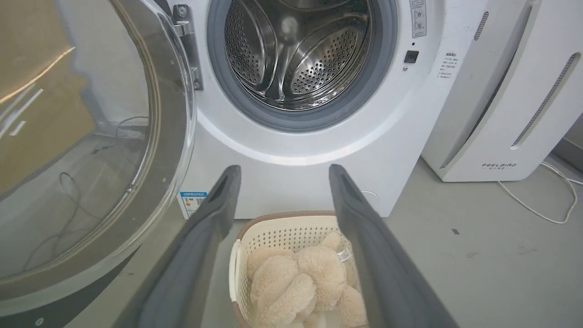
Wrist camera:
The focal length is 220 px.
How much distance separates the camera from the surface at (526,19)?
Answer: Approx. 52.1 centimeters
How far does the surface at (351,291) lie from the point of view of this shot?
Answer: Approx. 44.0 centimeters
which is nearer, the surface at (382,168) or the surface at (493,193)
Answer: The surface at (382,168)
Give me the depth of the surface at (420,233).
Answer: Approx. 66.9 centimeters
What's the camera depth reading for the surface at (512,122)?
Answer: Approx. 66.8 centimeters
Estimate the distance between the camera and the surface at (424,110).
Answer: Approx. 46.3 centimeters
